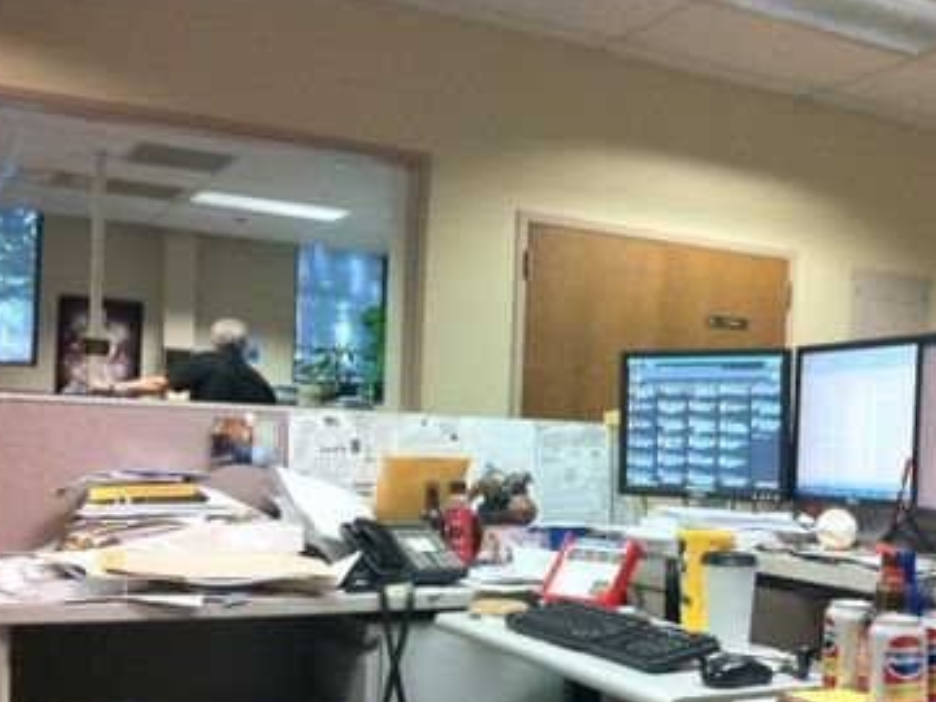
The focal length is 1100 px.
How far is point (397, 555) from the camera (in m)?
2.146
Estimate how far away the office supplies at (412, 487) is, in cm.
246.1
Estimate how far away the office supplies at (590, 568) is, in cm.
204.7
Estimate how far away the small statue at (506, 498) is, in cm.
255.9
